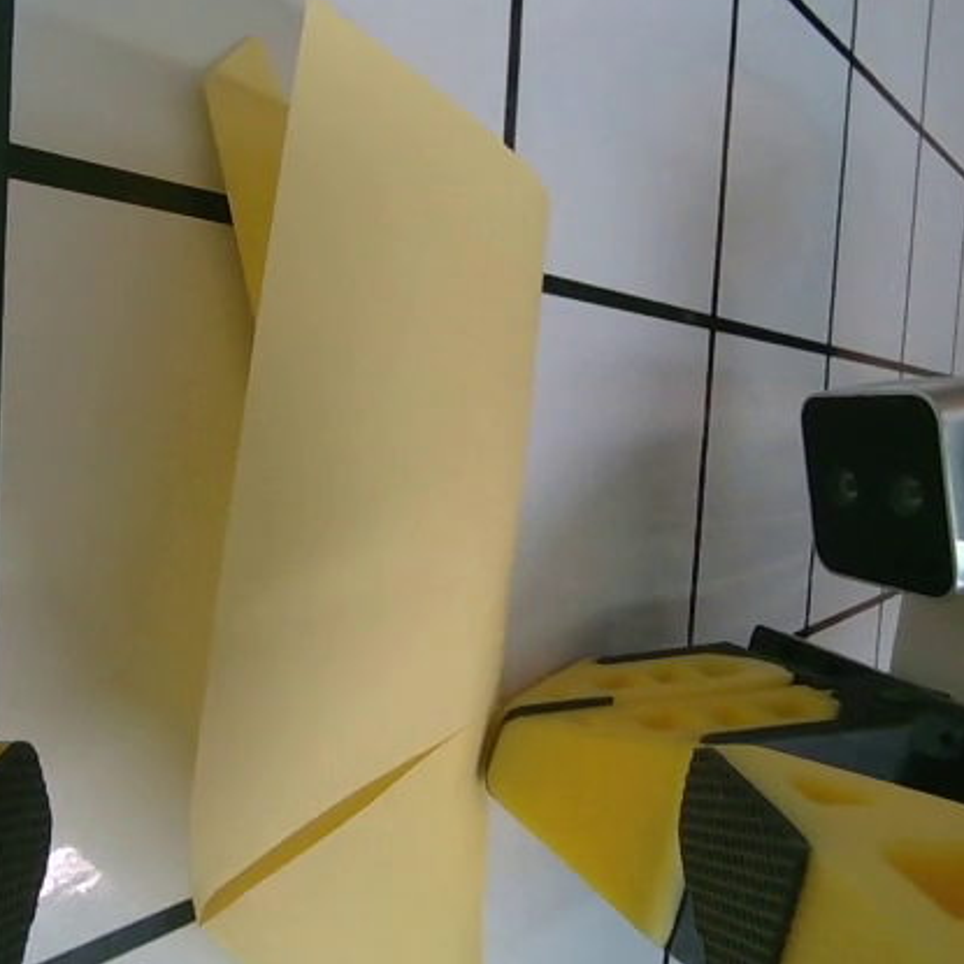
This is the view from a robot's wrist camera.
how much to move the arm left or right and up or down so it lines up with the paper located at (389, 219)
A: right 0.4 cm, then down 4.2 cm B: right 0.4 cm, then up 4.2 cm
B
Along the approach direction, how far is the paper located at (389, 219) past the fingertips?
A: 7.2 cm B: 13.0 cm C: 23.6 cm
A
